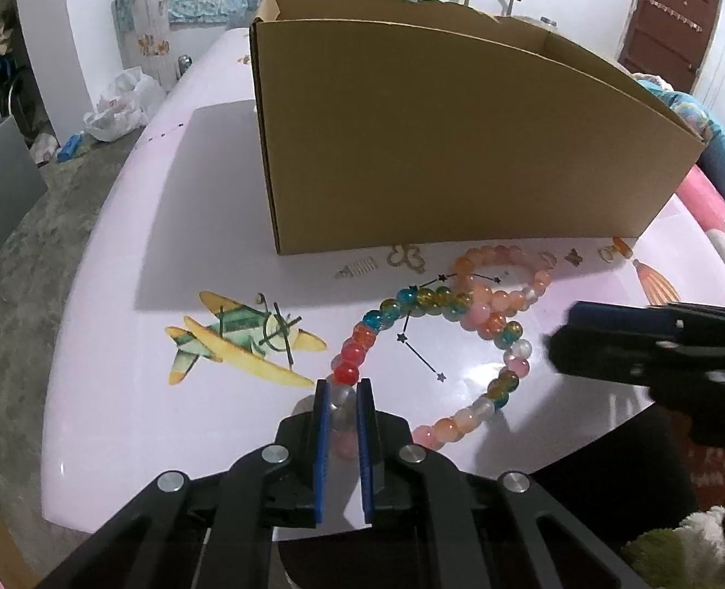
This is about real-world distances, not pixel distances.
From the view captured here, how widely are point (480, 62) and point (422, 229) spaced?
0.091 meters

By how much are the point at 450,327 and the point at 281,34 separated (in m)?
0.135

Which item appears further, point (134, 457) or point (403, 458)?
point (134, 457)

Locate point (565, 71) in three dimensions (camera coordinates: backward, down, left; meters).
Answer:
(-0.094, -0.089, -0.082)

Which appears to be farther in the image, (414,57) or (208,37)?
(208,37)

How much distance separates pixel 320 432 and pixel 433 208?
11.6 centimetres

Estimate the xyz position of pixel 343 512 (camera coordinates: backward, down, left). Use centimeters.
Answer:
(-10.3, 7.8, 0.6)

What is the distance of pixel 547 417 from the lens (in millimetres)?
130

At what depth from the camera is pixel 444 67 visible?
0.310ft

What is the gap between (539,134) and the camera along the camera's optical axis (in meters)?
0.123

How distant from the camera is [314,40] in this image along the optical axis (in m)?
0.081

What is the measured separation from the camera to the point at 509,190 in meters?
0.153

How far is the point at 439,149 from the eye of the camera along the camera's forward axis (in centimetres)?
12.6

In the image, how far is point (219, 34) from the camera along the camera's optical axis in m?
1.325

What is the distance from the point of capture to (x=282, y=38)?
0.258 feet

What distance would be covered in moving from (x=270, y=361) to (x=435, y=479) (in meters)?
0.090

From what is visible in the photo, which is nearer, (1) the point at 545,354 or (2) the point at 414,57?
(2) the point at 414,57

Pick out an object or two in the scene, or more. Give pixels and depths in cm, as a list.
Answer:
- pale tabletop [122,342]: 12.8 cm
- cardboard box [450,146]: 12.6 cm
- airplane drawing [237,336]: 13.7 cm
